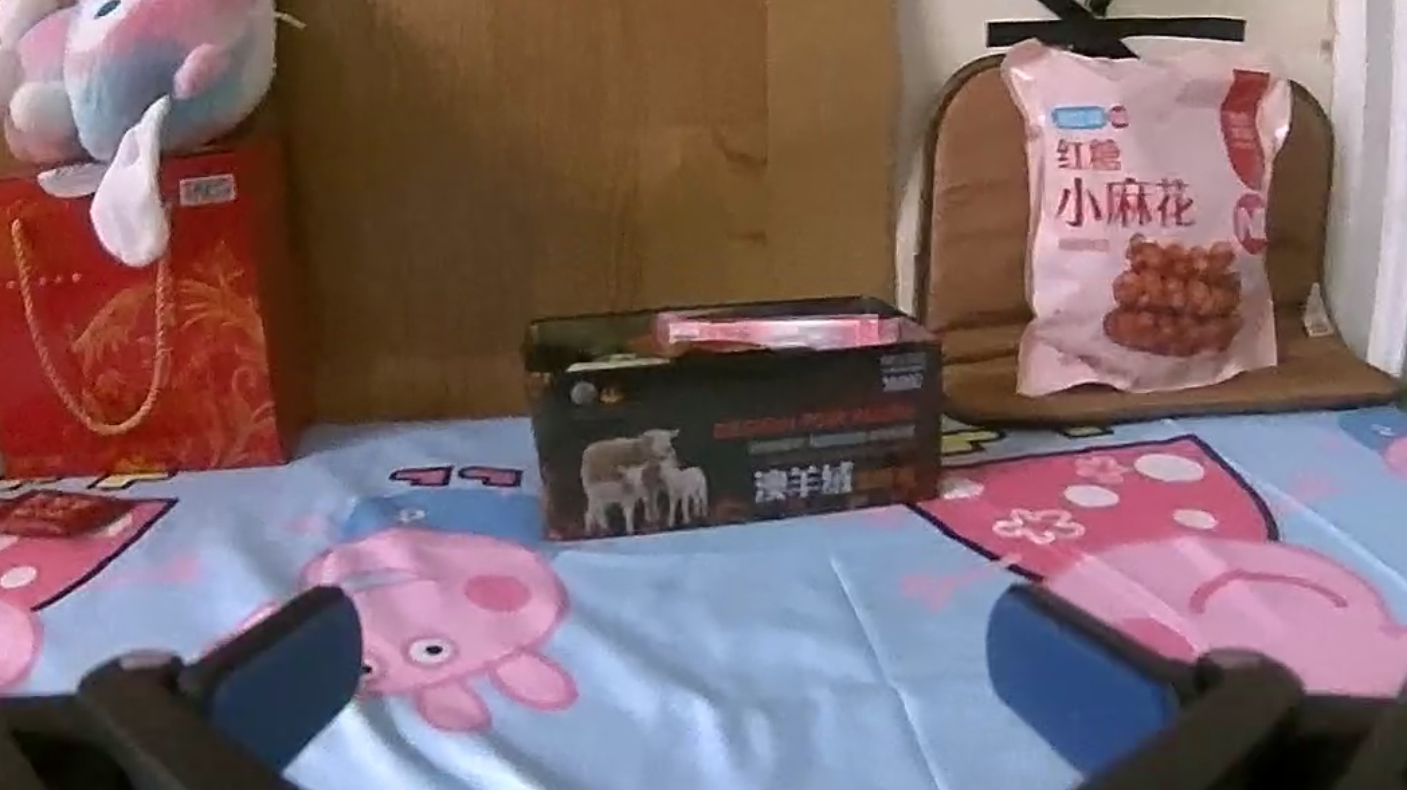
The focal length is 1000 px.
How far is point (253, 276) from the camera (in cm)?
54.2
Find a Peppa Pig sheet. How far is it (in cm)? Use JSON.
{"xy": [799, 690], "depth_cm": 34.9}
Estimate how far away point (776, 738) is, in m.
0.322
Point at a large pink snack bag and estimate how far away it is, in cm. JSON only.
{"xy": [1148, 234], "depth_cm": 59.0}
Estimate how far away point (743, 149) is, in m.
0.653
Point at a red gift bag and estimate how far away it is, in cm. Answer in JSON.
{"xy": [128, 314], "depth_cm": 52.7}
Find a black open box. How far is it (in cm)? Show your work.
Pixel: (735, 431)
Endpoints: (533, 431), (940, 400)
Span in the image = sqrt((940 - 533)^2 + (431 - 400)^2) = 408 px
Real span: about 19.6 cm
Distance from the camera = focal length * real span / span in the image = 1000 * 19.6 / 408 = 48.0 cm
